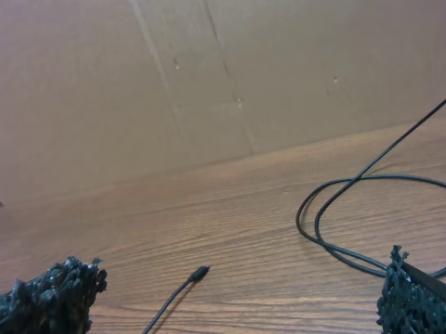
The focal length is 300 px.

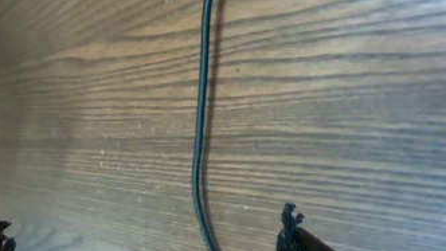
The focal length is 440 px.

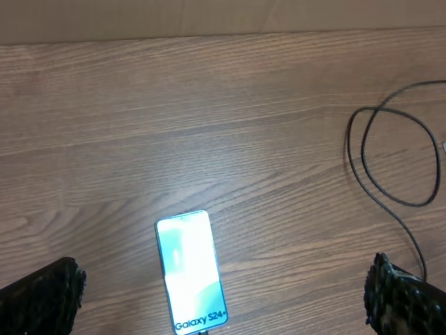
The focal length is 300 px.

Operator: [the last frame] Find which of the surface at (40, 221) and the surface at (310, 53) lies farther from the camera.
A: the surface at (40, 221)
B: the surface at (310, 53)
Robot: B: the surface at (310, 53)
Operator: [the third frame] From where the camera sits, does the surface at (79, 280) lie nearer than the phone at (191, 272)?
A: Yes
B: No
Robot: A: Yes
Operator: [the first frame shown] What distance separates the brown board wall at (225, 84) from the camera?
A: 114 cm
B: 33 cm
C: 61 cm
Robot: C: 61 cm
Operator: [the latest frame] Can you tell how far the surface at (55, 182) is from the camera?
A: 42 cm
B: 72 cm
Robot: A: 42 cm
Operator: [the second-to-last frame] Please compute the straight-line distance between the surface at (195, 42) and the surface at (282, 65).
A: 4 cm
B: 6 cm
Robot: B: 6 cm
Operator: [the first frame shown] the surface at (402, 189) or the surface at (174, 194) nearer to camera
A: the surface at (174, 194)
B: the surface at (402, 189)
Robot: B: the surface at (402, 189)
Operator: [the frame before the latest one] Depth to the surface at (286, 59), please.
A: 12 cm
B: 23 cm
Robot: B: 23 cm
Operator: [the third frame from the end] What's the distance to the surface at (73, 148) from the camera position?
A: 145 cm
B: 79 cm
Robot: B: 79 cm
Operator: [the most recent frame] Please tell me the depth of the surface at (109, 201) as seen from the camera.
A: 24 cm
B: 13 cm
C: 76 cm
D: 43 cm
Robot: D: 43 cm
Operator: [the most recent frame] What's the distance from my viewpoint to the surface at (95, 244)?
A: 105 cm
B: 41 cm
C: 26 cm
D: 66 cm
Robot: B: 41 cm
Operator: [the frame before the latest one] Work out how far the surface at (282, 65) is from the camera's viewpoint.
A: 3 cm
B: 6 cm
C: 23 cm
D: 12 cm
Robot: C: 23 cm
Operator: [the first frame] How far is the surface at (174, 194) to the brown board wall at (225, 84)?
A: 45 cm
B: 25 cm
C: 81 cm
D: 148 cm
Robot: B: 25 cm
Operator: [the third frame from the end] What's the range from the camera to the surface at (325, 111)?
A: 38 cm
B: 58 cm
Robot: B: 58 cm
